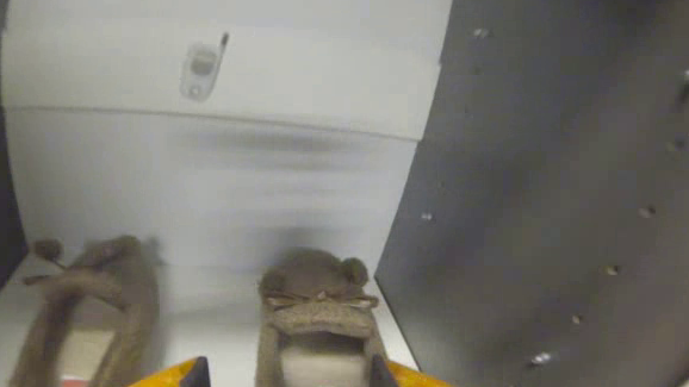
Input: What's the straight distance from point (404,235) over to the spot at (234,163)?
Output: About 153 millimeters
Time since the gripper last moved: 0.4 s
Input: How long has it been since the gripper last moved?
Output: It has been 0.4 s since the gripper last moved.
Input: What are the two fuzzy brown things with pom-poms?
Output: A pair of slippers
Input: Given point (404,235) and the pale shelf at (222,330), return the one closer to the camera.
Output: The pale shelf at (222,330)
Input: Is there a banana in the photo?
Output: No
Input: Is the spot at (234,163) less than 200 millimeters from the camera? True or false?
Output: False
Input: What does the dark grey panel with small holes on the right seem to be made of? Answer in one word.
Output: Metal
